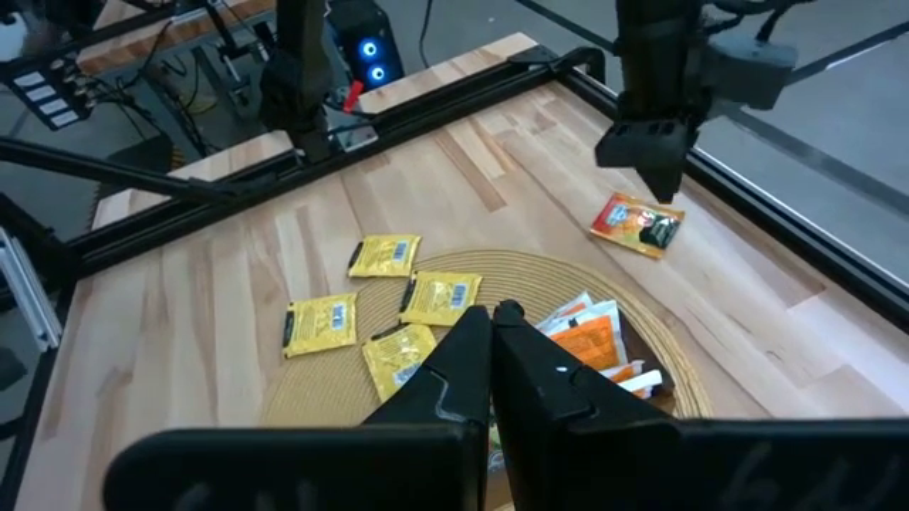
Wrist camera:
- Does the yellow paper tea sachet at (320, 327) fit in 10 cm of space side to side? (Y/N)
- Y
